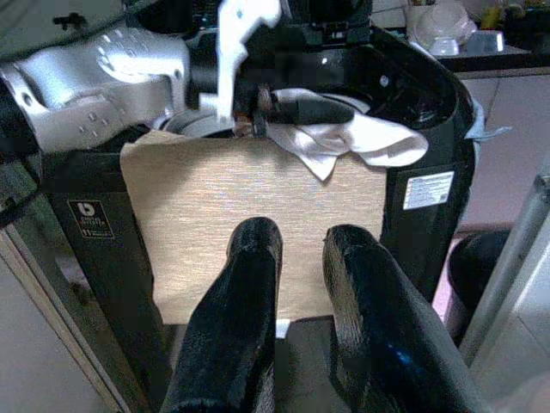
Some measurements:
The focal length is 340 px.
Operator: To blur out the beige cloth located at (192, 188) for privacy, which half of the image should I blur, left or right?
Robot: Left.
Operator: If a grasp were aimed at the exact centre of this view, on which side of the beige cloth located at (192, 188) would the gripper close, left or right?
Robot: Right.
